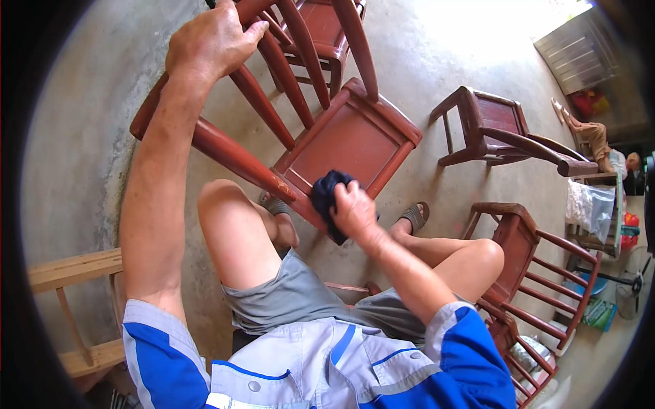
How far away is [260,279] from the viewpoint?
0.361 meters

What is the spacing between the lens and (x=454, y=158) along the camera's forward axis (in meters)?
0.735

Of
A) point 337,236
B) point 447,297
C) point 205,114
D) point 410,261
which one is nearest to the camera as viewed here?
point 447,297

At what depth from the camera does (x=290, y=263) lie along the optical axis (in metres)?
0.451

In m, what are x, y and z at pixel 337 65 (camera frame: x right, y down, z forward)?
(-0.016, -0.433, 0.535)

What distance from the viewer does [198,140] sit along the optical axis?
8.28 inches

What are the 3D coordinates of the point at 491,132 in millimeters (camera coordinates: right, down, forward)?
(469, -237, 508)

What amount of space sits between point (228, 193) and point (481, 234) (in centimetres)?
107.0

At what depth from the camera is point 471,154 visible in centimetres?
61.2

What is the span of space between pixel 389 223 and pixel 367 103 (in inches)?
19.50

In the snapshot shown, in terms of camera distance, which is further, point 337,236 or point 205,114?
point 205,114

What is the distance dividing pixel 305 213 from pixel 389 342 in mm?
335

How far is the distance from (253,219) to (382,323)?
0.349 meters

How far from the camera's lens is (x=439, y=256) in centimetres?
49.6

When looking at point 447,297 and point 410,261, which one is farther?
point 410,261

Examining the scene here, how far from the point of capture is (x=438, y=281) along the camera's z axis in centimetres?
33.1

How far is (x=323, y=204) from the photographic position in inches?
18.64

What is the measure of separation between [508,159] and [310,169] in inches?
36.61

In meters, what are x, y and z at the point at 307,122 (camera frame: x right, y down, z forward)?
(-0.078, -0.194, 0.444)

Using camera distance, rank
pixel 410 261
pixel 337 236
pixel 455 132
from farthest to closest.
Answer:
pixel 455 132, pixel 337 236, pixel 410 261

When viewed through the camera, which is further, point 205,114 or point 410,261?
point 205,114

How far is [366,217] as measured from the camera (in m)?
0.430

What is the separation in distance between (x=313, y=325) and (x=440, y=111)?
91.1 centimetres
